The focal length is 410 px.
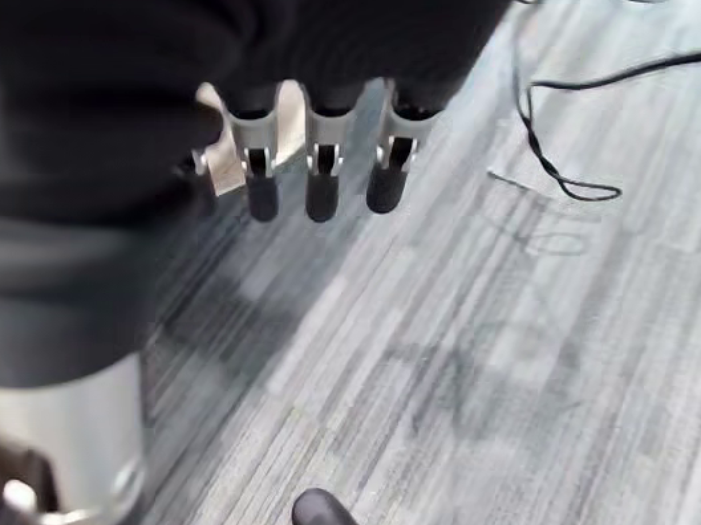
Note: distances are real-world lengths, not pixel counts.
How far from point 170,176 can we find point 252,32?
0.98 inches

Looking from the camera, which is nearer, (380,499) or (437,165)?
(380,499)

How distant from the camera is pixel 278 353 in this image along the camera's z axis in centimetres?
55.0

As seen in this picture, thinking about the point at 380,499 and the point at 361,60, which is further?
the point at 380,499

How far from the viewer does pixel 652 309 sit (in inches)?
23.16

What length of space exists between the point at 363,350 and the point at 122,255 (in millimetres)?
508

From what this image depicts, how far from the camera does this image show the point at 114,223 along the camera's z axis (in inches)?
2.46

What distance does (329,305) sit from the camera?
58.1 centimetres

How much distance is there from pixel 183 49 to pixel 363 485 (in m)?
0.525

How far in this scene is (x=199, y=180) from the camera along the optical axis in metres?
0.075

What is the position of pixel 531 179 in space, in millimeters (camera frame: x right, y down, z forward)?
(272, -123, 672)

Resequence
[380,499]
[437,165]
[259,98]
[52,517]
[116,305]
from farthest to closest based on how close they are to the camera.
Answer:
[437,165]
[380,499]
[259,98]
[52,517]
[116,305]

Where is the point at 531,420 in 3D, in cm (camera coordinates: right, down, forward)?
(22.5, 19.9, 52.3)

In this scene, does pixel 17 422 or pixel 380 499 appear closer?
pixel 17 422

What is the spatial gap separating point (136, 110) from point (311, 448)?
0.513 metres

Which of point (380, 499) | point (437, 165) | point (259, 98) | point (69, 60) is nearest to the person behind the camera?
point (69, 60)

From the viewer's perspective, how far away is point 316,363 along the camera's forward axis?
54.6cm

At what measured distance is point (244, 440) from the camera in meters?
0.502

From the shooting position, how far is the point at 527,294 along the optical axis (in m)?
0.596

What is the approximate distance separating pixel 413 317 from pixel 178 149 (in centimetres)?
53.4

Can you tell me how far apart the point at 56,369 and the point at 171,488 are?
0.513 m

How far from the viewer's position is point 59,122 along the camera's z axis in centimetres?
5.0

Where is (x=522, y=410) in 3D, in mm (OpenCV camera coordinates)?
(216, 188, 529)
